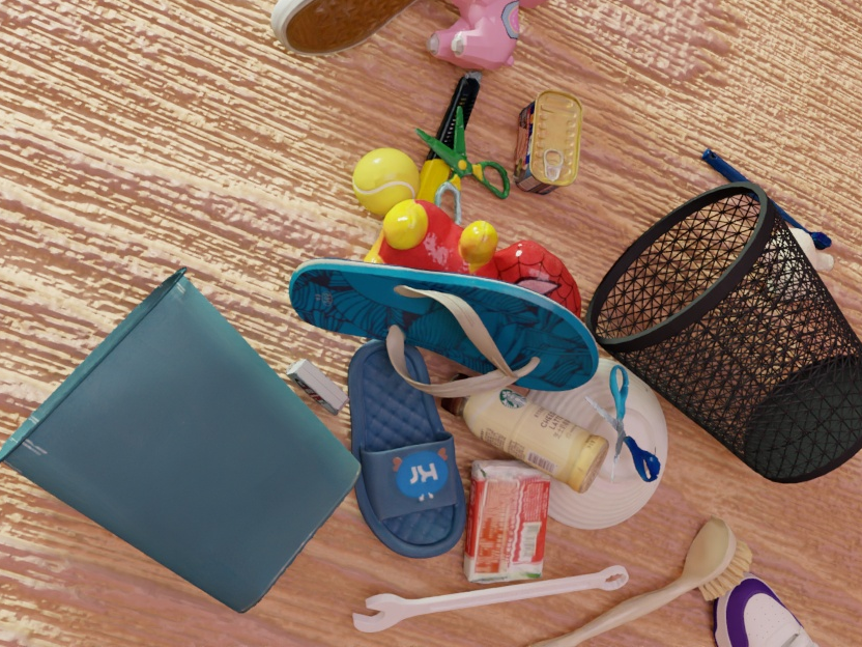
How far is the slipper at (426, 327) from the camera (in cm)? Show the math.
Edges: (293, 273), (598, 361)
Real size across the line of sight ≈ 28.7 cm
Apparent size = √((598 - 293)² + (361 - 273)²) = 317 px
Focal length ≈ 950 px
Distance = focal length · real size / apparent size = 950 · 28.7 / 317 = 86.0 cm
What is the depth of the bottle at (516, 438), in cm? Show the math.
Edges: (443, 400), (594, 479)
Real size across the line of sight ≈ 16.3 cm
Apparent size = √((594 - 443)² + (479 - 400)²) = 170 px
Distance = focal length · real size / apparent size = 950 · 16.3 / 170 = 91.1 cm
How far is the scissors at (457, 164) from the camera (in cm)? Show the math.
Edges: (456, 107), (506, 197)
Real size across the line of sight ≈ 10.4 cm
Apparent size = √((506 - 456)² + (197 - 107)²) = 103 px
Distance = focal length · real size / apparent size = 950 · 10.4 / 103 = 95.9 cm
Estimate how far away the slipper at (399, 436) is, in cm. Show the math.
Edges: (378, 340), (421, 558)
Real size across the line of sight ≈ 21.0 cm
Apparent size = √((421 - 378)² + (558 - 340)²) = 222 px
Distance = focal length · real size / apparent size = 950 · 21.0 / 222 = 89.9 cm
